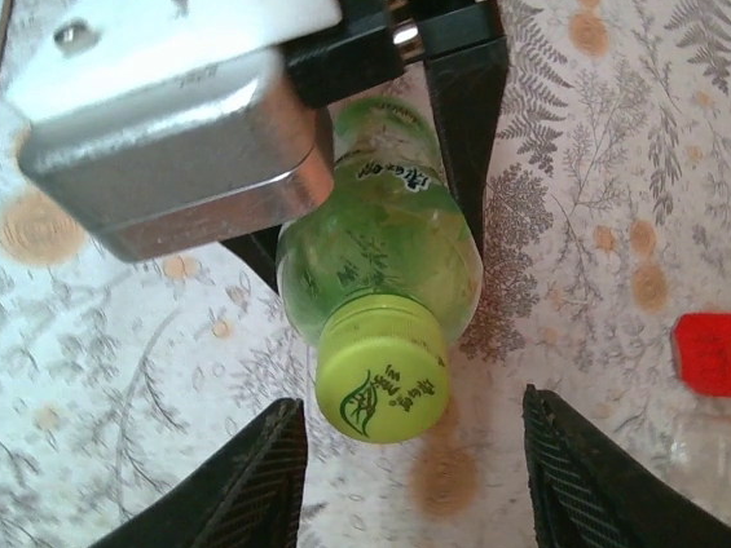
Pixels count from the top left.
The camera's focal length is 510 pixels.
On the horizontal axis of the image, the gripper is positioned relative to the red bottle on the left.
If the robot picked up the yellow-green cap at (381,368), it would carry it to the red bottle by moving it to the right in the frame.
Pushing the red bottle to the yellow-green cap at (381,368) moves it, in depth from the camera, closer
